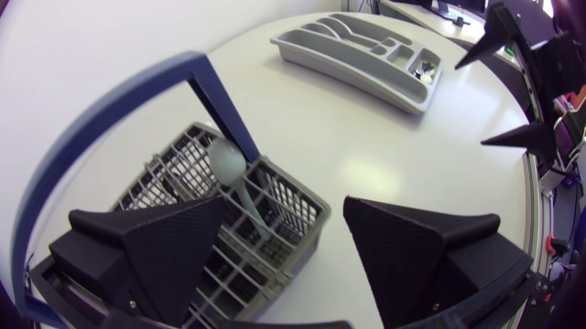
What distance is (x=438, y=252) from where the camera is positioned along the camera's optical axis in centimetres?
3.6

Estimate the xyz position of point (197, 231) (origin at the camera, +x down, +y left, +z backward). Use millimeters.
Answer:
(34, 36, -75)

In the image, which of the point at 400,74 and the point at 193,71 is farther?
the point at 400,74

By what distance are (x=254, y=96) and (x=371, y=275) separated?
14.46 inches

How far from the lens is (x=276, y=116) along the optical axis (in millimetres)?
348

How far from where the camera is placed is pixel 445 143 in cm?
27.3

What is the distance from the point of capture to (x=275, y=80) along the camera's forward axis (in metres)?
0.41

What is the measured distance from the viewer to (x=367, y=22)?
1.570ft

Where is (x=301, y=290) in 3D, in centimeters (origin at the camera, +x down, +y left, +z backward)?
(15.2, -1.9, -18.6)

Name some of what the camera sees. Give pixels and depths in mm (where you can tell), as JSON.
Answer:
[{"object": "grey drawer tray", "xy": [352, 46], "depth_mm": 382}, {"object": "pale spoon", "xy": [227, 160], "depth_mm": 129}, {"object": "blue handle", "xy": [101, 115]}, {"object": "grey wire basket", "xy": [174, 174]}]

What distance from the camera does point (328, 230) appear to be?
0.736ft

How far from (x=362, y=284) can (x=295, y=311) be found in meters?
0.08

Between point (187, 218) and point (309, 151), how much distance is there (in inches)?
9.43

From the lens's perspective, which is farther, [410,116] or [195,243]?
[410,116]

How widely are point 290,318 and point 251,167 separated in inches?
6.74

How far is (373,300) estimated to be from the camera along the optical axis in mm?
166

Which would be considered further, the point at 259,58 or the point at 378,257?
the point at 259,58

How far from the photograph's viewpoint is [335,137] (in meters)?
0.31
